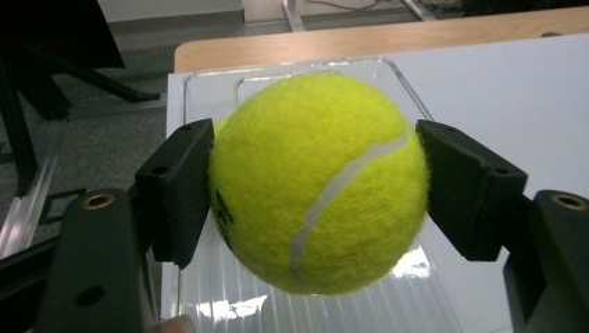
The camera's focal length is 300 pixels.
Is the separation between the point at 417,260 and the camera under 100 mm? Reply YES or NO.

NO

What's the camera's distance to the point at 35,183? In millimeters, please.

1016

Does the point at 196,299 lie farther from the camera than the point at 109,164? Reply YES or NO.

NO

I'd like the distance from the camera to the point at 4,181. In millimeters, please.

1024

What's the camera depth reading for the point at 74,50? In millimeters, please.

1085

